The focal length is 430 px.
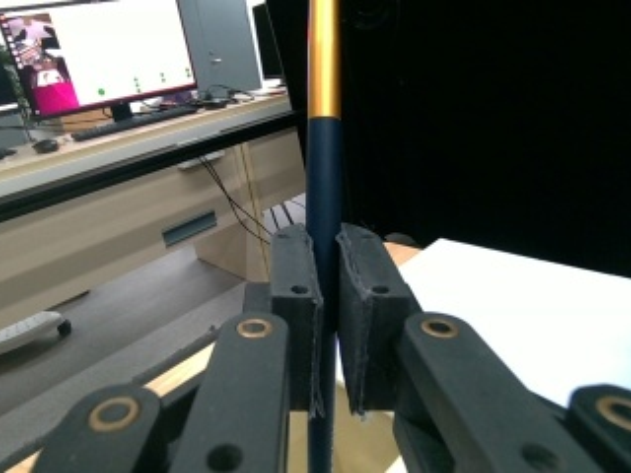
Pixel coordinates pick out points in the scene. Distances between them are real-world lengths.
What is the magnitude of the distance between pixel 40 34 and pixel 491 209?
1.49 m

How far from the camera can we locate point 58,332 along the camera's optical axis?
1641mm

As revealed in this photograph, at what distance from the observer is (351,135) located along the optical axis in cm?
130.6

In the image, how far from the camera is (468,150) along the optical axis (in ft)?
3.71

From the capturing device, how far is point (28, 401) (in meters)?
1.32

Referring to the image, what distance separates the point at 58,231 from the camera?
1.16 m

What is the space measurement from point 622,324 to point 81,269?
1297 mm

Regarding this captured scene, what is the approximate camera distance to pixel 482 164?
112.0cm

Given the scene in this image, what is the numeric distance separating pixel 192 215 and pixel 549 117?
1.07 metres

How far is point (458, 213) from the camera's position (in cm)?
123.3

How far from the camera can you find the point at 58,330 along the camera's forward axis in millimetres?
1633

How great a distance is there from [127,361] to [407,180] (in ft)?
3.68

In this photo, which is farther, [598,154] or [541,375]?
[598,154]

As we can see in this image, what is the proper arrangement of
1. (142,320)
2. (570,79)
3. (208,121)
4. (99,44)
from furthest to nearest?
1. (142,320)
2. (99,44)
3. (208,121)
4. (570,79)

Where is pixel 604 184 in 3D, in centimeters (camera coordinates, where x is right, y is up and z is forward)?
(59.9, 10.9, 94.0)

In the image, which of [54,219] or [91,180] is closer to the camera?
[91,180]

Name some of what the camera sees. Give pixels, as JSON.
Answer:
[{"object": "brush handle", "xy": [324, 156]}]

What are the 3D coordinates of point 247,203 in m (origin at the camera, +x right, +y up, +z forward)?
(-0.257, 0.122, 1.589)
